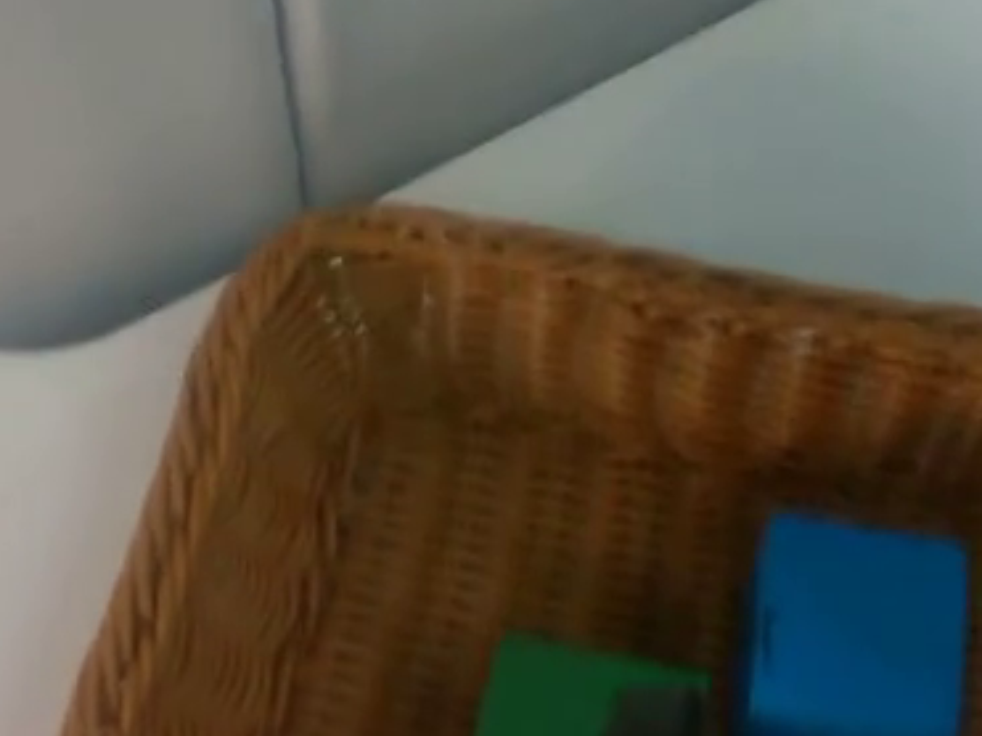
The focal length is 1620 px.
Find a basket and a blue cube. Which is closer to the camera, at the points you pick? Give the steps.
Basket: pixel (453, 430), depth ≈ 45.0 cm
Blue cube: pixel (848, 681), depth ≈ 37.6 cm
Compare the depths: 37.6 < 45.0
Answer: blue cube
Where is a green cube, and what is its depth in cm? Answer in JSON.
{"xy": [549, 700], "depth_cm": 36.6}
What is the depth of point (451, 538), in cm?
43.6
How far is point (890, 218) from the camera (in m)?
0.520
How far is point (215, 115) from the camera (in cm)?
46.6
